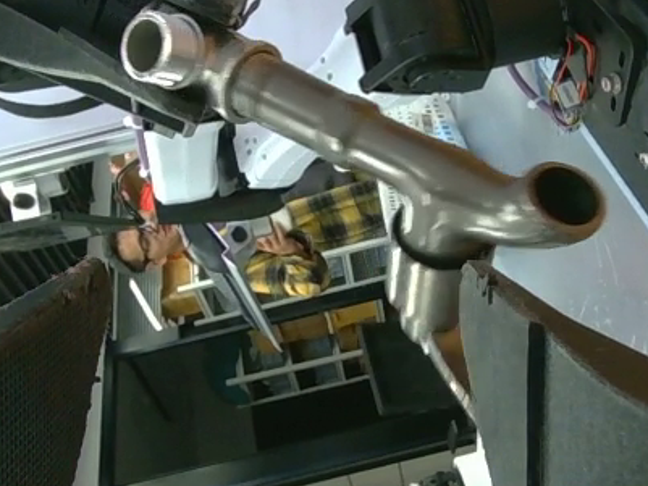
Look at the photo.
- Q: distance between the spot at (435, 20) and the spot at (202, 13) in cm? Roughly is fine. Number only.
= 27
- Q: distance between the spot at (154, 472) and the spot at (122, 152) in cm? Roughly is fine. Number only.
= 380
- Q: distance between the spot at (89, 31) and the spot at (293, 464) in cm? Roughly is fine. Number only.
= 400
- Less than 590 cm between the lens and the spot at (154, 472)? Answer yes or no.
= Yes
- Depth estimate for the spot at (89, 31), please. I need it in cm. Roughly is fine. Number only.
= 26
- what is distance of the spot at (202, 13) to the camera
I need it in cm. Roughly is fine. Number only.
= 19
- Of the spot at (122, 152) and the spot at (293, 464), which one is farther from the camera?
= spot at (293, 464)
